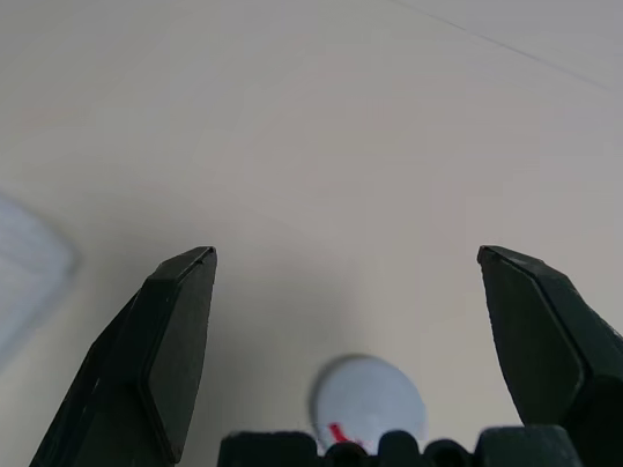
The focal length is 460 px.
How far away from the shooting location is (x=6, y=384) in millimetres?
199

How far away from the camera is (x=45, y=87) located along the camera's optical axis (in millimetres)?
314

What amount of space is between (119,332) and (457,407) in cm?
17.0

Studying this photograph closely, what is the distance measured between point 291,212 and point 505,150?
0.15 meters

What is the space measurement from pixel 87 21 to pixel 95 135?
139 millimetres

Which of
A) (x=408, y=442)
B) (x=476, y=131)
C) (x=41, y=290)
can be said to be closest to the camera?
(x=408, y=442)

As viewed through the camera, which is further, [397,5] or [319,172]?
[397,5]

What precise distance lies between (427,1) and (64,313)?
0.38 meters

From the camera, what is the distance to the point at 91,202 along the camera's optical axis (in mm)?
255

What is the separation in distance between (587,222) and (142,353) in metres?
0.28

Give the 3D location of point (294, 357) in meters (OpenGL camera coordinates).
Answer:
(-0.008, -0.059, -0.216)

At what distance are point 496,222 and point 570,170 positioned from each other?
7.6 centimetres

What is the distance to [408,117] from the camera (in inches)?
12.50

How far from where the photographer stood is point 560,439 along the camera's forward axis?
0.201ft

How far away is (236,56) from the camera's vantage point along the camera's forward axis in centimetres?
34.7

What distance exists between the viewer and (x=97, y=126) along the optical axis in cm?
29.4

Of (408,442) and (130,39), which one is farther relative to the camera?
(130,39)

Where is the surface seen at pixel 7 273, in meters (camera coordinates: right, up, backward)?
(-0.150, -0.020, -0.225)

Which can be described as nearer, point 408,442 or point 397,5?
point 408,442

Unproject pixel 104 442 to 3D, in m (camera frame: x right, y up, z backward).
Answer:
(-0.032, -0.033, -0.071)

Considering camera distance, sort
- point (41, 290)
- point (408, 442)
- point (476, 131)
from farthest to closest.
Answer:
point (476, 131)
point (41, 290)
point (408, 442)

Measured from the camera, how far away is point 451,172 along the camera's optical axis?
0.29 metres

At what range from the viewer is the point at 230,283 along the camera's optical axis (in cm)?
23.5
